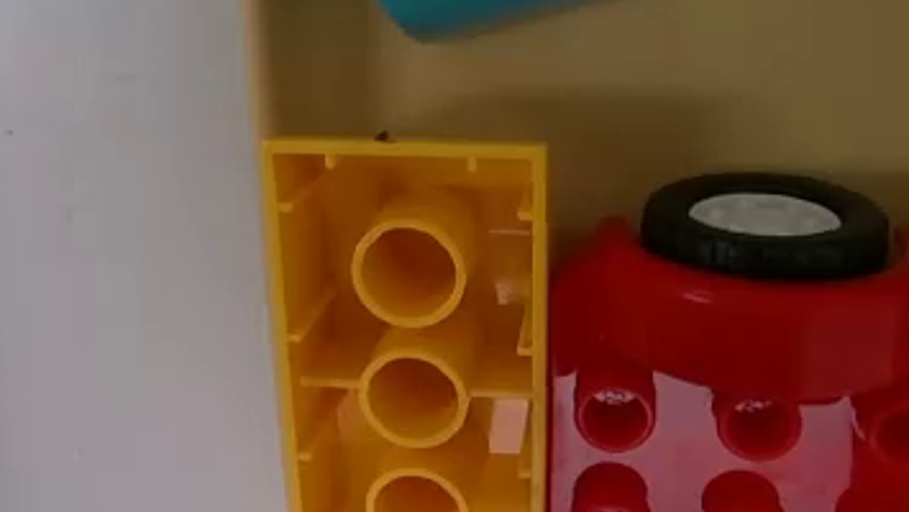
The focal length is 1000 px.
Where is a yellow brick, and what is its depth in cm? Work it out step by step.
Position in the image: (418, 467)
Edges: (280, 385), (544, 385)
Size in pixels = 544 - 280 = 264 px
Real size ≈ 3.3 cm
Distance from the camera = focal length · real size / size in pixels = 1000 · 3.3 / 264 = 12.5 cm
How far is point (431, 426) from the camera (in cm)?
12.0
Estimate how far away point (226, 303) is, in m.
0.152
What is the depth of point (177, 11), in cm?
13.9
